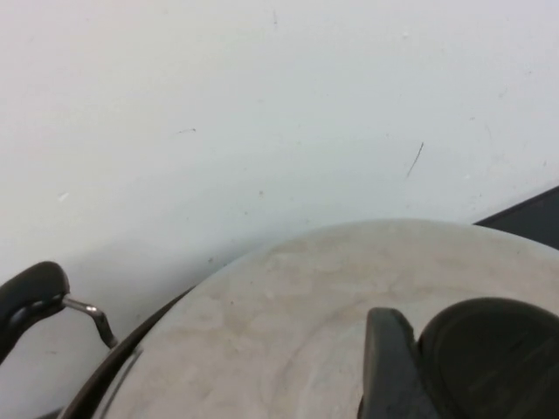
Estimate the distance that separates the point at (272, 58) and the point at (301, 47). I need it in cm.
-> 1.7cm
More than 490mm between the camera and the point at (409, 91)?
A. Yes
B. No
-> B
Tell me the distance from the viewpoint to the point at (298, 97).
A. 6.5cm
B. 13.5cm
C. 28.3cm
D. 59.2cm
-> C
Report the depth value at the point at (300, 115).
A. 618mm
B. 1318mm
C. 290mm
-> C
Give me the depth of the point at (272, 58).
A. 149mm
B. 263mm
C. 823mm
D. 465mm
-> B
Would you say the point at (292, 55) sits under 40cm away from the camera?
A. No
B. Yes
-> B
